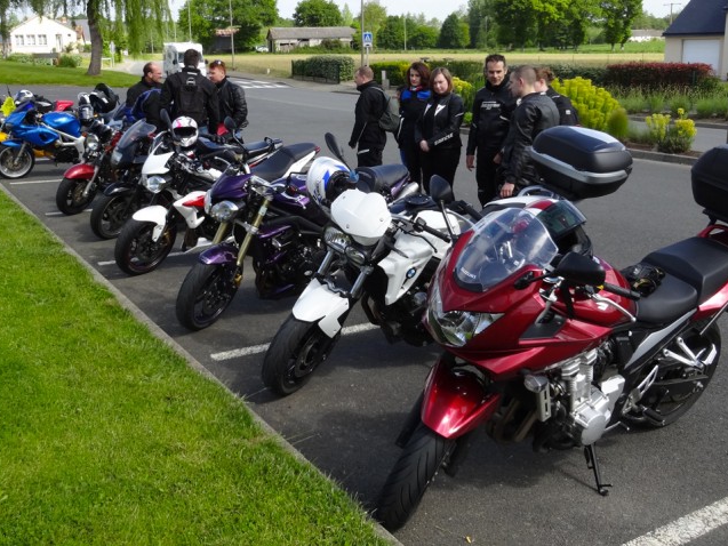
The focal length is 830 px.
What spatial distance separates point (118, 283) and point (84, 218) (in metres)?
3.10

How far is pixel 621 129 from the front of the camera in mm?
17191

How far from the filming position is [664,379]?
4.49 m

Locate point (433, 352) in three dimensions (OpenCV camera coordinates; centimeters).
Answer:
(50, 57, 597)

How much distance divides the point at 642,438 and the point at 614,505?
31.8 inches

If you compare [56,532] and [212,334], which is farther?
[212,334]

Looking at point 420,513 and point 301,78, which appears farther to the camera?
point 301,78

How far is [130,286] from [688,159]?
1125 centimetres

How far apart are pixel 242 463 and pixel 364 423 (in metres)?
0.99

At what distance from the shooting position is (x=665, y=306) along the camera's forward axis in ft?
13.1

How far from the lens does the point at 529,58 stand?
208ft

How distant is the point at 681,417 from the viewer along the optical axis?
484 centimetres

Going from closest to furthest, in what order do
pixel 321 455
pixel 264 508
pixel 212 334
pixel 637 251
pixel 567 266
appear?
pixel 567 266, pixel 264 508, pixel 321 455, pixel 212 334, pixel 637 251

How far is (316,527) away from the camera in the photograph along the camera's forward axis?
3.56 metres

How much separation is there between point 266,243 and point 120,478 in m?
2.57

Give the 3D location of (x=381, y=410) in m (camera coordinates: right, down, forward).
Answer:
(0.10, 0.84, 5.02)

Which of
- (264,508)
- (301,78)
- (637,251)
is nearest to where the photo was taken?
(264,508)

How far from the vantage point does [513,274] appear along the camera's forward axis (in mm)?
3328

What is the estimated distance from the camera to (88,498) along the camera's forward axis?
12.3ft

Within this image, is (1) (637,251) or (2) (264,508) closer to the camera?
(2) (264,508)

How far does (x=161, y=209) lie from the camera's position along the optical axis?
7.35m

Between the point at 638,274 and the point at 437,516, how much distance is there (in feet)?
5.03

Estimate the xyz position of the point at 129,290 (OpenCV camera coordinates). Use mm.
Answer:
(-2090, 158, 7424)
